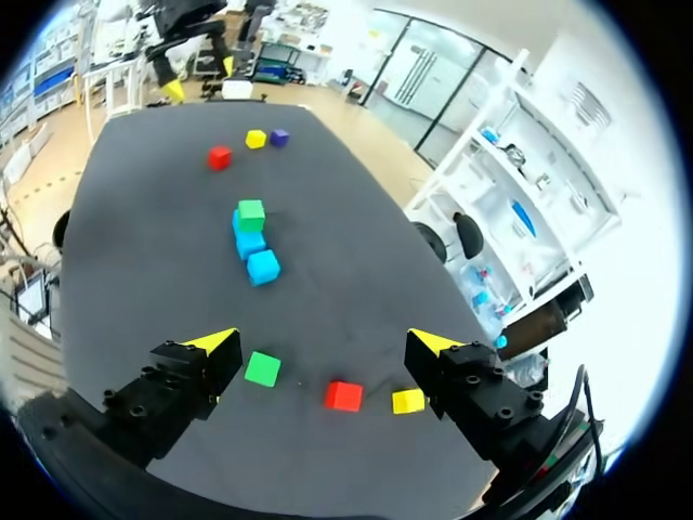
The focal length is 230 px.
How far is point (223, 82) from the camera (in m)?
1.732
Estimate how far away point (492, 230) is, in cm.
117.1
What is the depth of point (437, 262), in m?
0.465
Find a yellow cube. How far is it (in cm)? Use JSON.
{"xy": [407, 401], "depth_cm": 23.0}
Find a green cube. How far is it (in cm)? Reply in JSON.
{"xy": [263, 367], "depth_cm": 19.9}
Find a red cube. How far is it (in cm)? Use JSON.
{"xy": [344, 395], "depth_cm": 21.0}
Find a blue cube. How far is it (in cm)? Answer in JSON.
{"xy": [263, 265], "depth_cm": 26.7}
